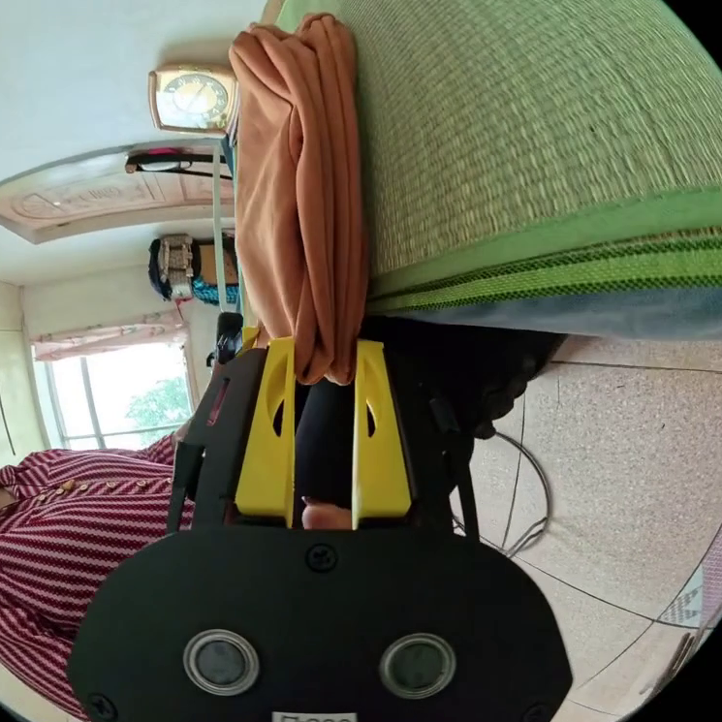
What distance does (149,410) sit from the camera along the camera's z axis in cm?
249.3

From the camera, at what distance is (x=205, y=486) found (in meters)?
0.06

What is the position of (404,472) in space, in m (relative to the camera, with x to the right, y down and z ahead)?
(0.013, 0.030, 0.071)

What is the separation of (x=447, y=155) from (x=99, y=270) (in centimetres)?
335.6

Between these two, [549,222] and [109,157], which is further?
[109,157]

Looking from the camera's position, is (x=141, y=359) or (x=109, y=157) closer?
(x=109, y=157)

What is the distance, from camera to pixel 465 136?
0.09 metres

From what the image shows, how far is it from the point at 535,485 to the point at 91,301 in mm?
3604

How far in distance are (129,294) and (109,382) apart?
3.462ft

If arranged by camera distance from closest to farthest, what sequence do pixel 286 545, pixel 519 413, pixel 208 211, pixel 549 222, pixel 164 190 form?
pixel 286 545 → pixel 549 222 → pixel 519 413 → pixel 164 190 → pixel 208 211

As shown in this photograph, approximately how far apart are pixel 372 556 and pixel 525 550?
907 mm

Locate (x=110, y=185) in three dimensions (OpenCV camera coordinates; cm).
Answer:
(-139.0, -101.4, 89.6)

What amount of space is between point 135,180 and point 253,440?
6.091 feet

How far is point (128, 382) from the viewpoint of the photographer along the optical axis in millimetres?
2301

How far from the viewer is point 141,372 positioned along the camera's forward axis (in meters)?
2.37

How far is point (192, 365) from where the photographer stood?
2.57 m

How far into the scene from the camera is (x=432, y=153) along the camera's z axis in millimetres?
111

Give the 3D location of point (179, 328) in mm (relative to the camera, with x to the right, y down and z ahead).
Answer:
(-1861, -336, 2366)

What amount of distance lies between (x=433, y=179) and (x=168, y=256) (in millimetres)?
2319

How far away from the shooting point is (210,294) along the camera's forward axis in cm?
216.6

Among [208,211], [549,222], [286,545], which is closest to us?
[286,545]

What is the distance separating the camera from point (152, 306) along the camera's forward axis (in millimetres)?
2234

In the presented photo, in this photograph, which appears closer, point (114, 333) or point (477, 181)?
point (477, 181)
